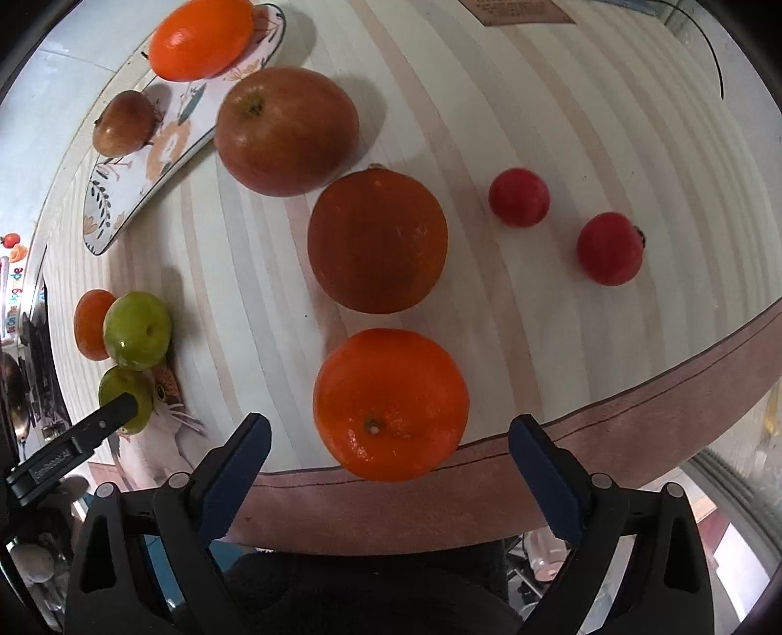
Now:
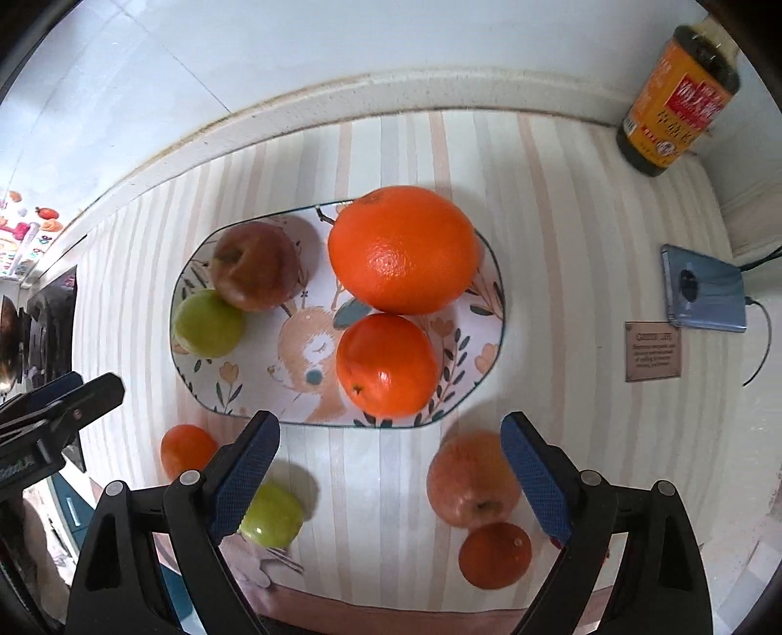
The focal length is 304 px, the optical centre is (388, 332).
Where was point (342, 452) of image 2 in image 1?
[192, 221]
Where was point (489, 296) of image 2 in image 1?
[276, 23]
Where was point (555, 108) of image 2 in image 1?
out of view
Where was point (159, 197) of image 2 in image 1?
[84, 164]
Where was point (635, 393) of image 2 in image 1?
[512, 34]
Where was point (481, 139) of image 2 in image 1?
out of view
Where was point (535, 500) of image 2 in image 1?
on the gripper
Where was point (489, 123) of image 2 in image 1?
out of view
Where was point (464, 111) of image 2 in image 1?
out of view
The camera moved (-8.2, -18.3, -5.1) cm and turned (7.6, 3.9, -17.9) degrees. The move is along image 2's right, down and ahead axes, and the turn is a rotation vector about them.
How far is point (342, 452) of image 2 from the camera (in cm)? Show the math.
Same point in image 1: (192, 221)
Lens distortion: too large to triangulate
Depth ≈ 21.6 cm
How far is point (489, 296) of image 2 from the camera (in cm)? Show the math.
Same point in image 1: (276, 23)
Lens distortion: too large to triangulate
Depth ≈ 18.3 cm
